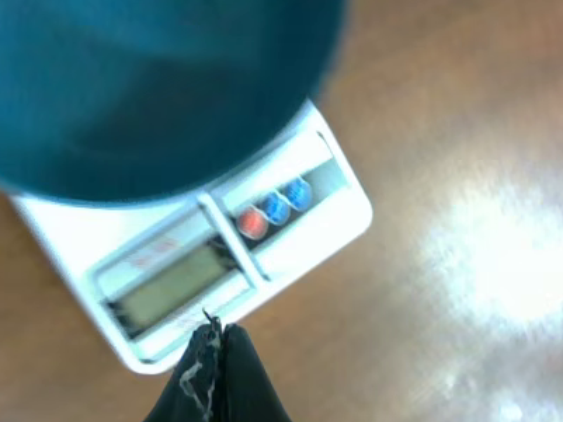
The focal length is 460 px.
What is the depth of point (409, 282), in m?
0.273
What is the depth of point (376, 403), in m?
0.263
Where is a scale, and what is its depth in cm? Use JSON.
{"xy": [208, 250], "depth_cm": 23.3}
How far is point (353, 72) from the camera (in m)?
0.277
